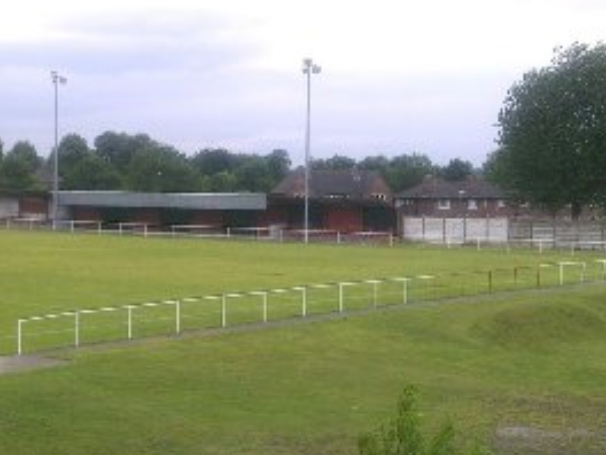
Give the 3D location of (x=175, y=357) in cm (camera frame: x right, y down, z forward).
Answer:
(-266, 271, 2710)

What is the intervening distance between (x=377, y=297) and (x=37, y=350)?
14.0 metres

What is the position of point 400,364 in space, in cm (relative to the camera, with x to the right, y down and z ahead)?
(212, 298, 2857)

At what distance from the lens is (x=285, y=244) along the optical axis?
2845 inches

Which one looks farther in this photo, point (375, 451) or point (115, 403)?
point (115, 403)

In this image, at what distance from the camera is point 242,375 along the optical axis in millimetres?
25964

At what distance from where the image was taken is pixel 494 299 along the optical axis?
129ft

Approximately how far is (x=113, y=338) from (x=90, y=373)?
4.68 metres

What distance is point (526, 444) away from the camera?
68.2 ft

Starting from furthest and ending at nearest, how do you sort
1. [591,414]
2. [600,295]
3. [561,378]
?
1. [600,295]
2. [561,378]
3. [591,414]

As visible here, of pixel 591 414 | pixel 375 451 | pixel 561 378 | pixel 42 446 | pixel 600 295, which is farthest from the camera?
pixel 600 295

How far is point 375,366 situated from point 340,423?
5.93m

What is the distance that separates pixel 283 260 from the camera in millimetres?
57543

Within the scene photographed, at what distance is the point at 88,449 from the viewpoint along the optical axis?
1919 cm

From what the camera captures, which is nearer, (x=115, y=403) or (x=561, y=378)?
(x=115, y=403)

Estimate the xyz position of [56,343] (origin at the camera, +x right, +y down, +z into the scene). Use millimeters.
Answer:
(-5476, 2572, 28629)

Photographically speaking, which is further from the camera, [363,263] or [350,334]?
[363,263]

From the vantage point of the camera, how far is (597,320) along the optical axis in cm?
3826

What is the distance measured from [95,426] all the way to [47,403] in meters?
1.71

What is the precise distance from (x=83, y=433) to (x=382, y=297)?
66.0ft

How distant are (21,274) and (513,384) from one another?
24932mm

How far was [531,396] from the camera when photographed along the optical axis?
25.3 m

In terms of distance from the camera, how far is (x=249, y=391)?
962 inches
